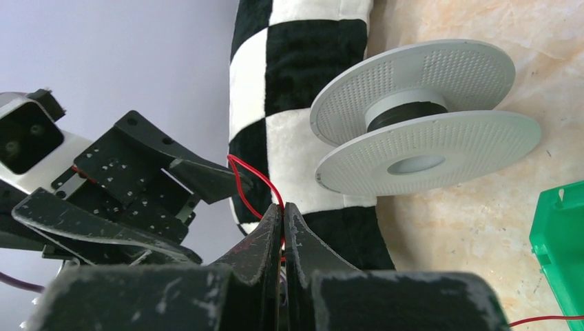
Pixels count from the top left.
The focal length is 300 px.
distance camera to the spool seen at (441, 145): 23.9 cm.
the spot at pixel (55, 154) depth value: 22.4 cm.
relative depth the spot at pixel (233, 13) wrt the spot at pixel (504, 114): 53.1 cm.
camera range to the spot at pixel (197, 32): 70.3 cm.
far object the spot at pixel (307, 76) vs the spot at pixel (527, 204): The spot at pixel (307, 76).
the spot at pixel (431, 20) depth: 41.8 cm.
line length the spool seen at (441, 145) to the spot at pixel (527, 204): 13.5 cm.
